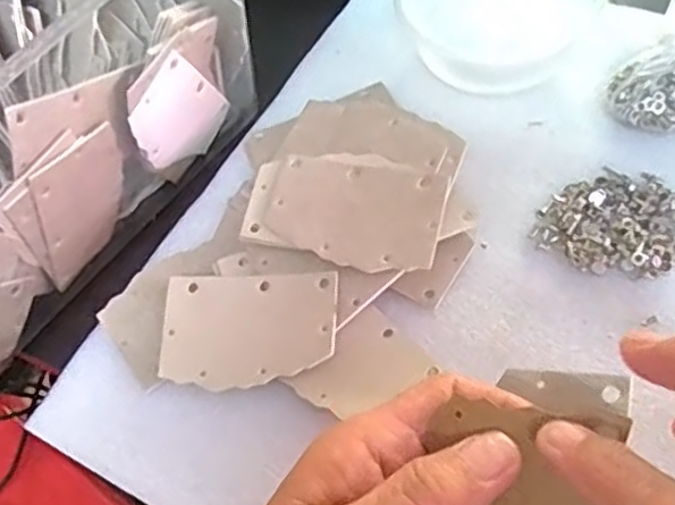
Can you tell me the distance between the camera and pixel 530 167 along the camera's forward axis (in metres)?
0.388

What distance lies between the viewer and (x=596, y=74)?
0.403 m

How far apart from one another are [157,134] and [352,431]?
227 millimetres

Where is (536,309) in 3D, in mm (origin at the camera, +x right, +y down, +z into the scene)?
(94, 27, 345)

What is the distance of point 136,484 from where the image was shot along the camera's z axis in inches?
13.38

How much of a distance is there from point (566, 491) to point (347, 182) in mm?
195

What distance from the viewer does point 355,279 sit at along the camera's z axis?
34.8cm

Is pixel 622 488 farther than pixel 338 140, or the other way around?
pixel 338 140

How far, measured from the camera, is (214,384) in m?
0.344

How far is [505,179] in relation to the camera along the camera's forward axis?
1.261 feet

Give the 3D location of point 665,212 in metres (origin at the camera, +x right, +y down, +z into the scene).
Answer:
(0.160, -0.019, 0.357)

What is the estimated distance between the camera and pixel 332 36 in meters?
0.471

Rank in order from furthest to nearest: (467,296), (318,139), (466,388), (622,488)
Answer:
1. (318,139)
2. (467,296)
3. (466,388)
4. (622,488)

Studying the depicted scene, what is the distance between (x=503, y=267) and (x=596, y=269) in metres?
0.043

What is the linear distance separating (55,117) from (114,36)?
0.091m

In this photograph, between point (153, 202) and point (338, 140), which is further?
point (153, 202)

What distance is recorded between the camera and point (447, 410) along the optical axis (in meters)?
0.231

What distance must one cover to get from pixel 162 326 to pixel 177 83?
12.5 centimetres

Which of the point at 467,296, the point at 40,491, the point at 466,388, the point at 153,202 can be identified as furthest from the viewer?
the point at 40,491

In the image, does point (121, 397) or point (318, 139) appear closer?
point (121, 397)

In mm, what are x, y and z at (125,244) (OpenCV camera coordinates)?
(-121, -4, 422)

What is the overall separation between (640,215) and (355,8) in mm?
233

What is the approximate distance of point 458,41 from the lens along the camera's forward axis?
0.436m
